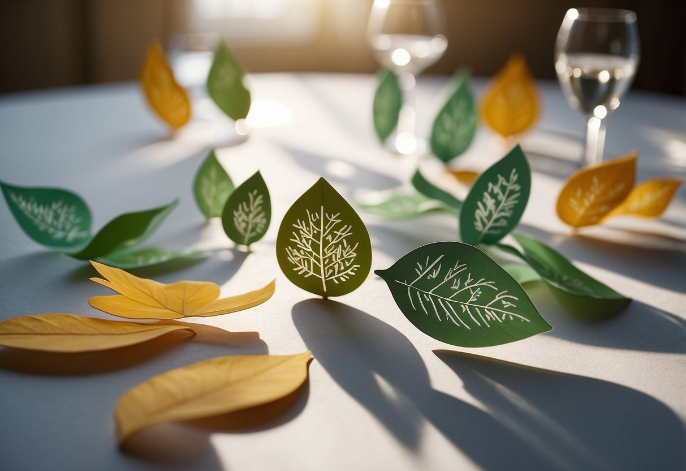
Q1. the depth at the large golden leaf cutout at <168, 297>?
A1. I'd say 616 millimeters.

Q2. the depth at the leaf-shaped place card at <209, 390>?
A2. I'd say 536 millimeters.

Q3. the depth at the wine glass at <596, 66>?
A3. I'd say 966 millimeters.

